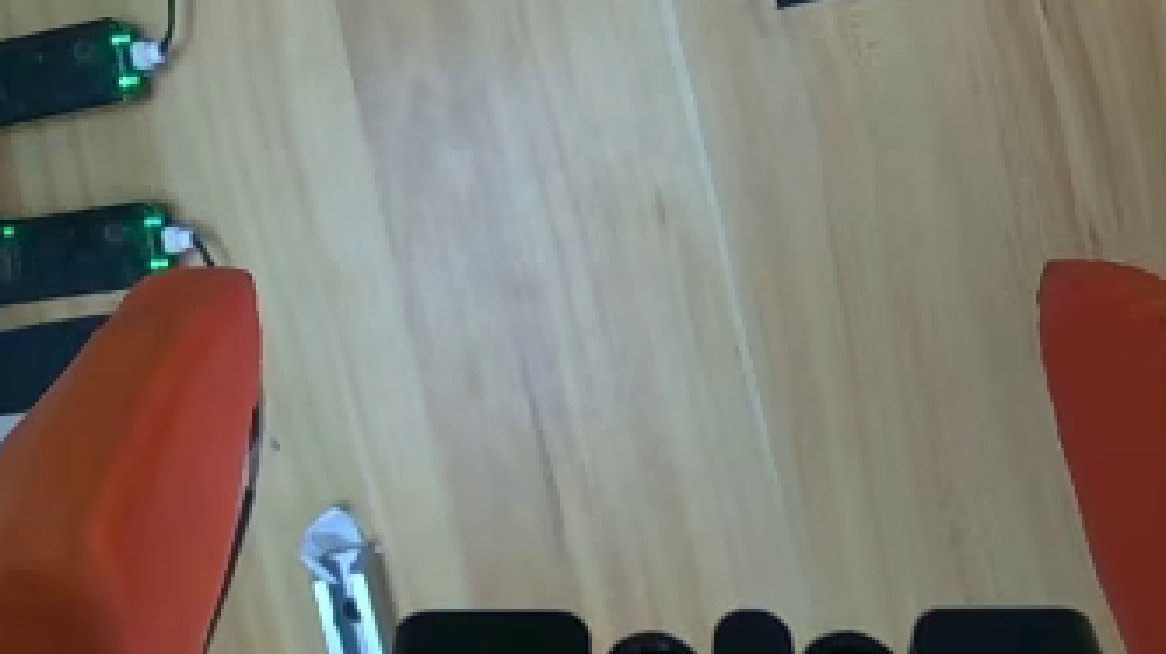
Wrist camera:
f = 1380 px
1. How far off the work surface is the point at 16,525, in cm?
27.6
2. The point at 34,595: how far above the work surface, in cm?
28.0
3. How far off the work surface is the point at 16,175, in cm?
0.0
